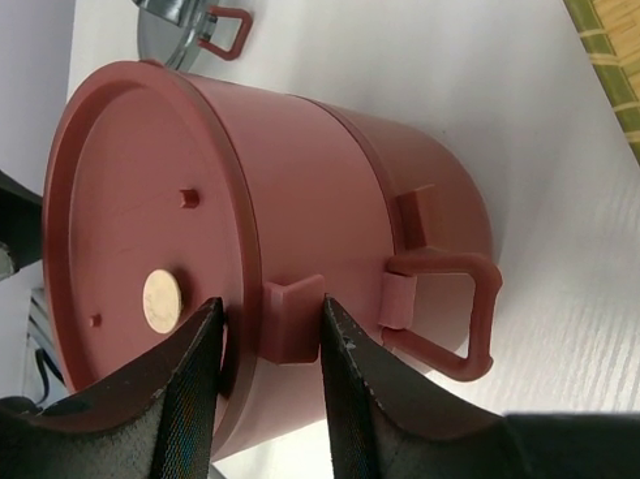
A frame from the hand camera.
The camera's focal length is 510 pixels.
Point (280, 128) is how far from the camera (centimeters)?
The depth is 16 centimeters.
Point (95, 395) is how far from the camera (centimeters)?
The depth is 8 centimeters.
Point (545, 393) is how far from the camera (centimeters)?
The depth is 24 centimeters.
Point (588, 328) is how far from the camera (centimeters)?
The depth is 23 centimeters.
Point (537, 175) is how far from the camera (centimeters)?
The depth is 24 centimeters.
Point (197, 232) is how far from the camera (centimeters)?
The depth is 16 centimeters.
